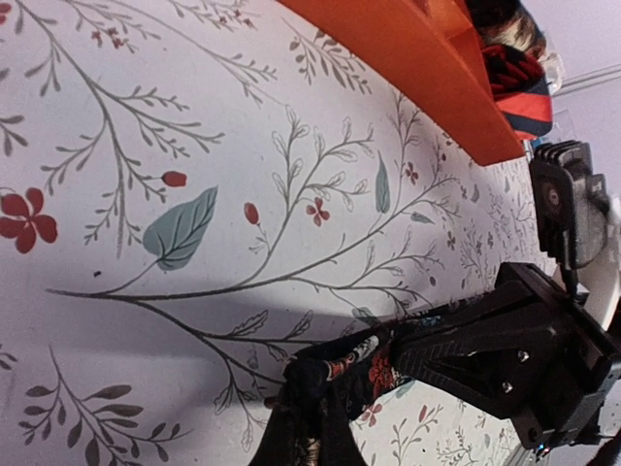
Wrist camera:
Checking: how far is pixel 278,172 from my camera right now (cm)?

The distance from the camera to pixel 278,172 is 13.0 cm.

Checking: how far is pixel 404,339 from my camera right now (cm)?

The distance from the camera to pixel 404,339 is 15.0 cm.

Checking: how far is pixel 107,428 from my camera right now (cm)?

The distance from the camera to pixel 107,428 is 7.4 cm.

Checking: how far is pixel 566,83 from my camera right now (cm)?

The distance from the camera to pixel 566,83 is 64.5 cm.

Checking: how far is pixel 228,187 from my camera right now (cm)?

The distance from the camera to pixel 228,187 is 11.4 cm.

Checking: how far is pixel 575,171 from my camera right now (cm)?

The distance from the camera to pixel 575,171 is 10.1 cm.

